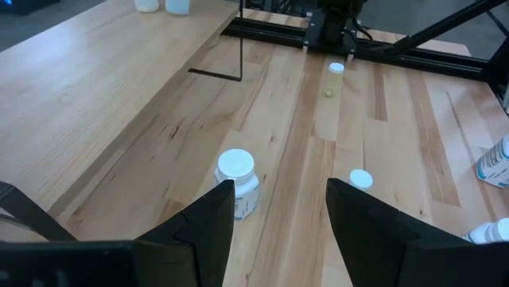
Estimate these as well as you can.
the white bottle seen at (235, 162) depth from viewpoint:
11 inches.
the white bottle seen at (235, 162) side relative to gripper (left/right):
Left.
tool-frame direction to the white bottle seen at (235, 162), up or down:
Down.
